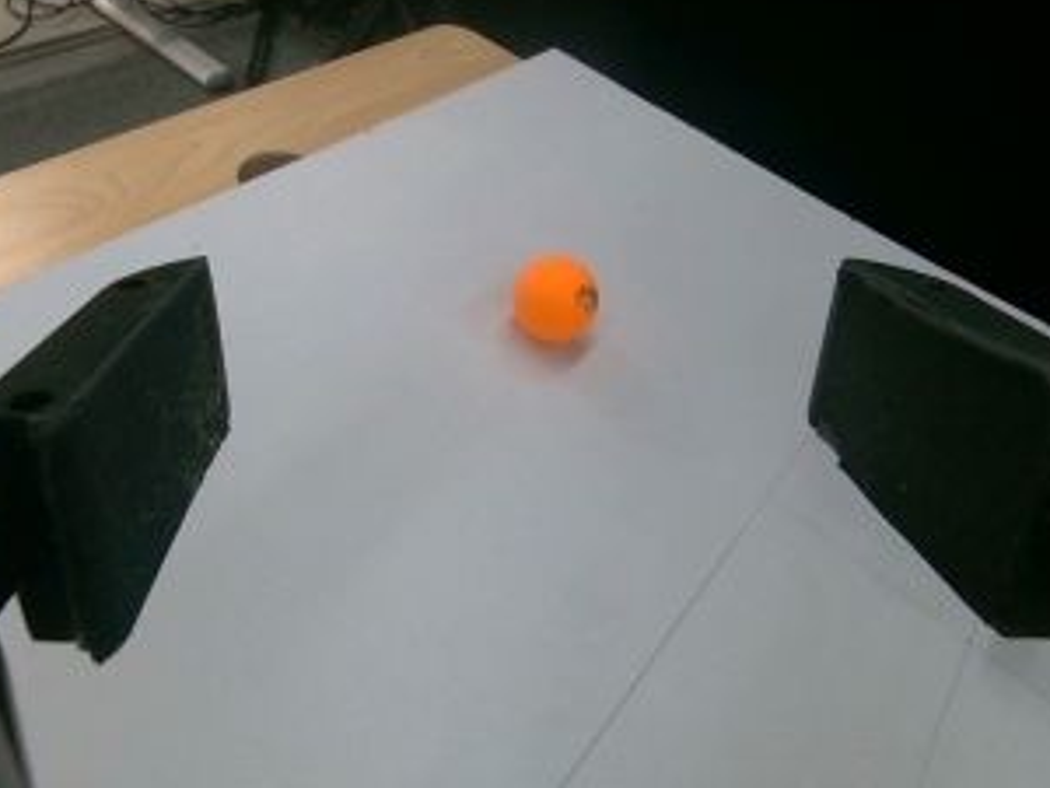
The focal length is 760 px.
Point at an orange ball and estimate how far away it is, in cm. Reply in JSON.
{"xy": [558, 295], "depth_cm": 33.9}
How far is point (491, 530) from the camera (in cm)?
29.3
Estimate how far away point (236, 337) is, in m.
0.333
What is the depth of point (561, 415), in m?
0.338
